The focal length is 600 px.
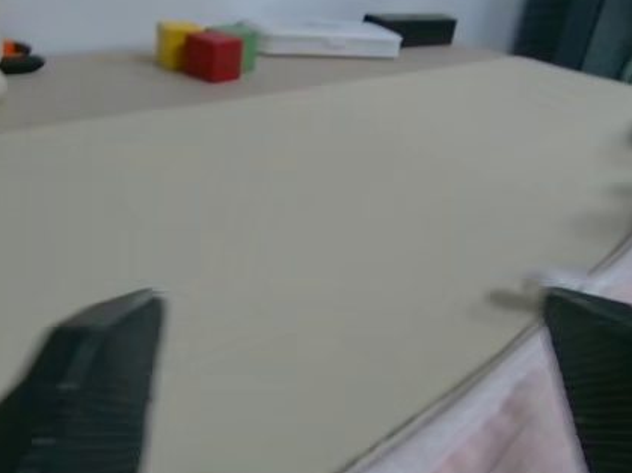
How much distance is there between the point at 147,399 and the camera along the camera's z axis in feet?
0.302

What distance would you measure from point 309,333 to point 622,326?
15.9cm

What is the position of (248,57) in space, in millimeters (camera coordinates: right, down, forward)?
(-70, -184, 615)

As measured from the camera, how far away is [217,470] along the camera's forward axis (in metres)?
0.167

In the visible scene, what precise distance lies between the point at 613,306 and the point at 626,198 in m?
0.379

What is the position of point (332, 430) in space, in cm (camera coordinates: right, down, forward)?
(0.5, 6.2, 18.7)

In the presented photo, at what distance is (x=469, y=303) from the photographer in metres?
0.268

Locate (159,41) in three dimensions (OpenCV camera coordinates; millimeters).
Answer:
(-155, -193, 587)

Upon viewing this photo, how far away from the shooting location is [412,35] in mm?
862

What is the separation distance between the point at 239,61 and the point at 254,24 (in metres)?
0.152

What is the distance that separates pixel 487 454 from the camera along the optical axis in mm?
186

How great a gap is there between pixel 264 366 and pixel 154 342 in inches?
4.58

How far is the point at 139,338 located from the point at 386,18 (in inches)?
32.11

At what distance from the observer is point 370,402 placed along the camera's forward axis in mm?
201

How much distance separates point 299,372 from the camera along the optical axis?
210mm

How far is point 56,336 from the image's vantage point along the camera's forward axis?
7.6 cm

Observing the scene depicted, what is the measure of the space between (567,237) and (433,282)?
116 mm

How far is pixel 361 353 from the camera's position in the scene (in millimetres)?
225
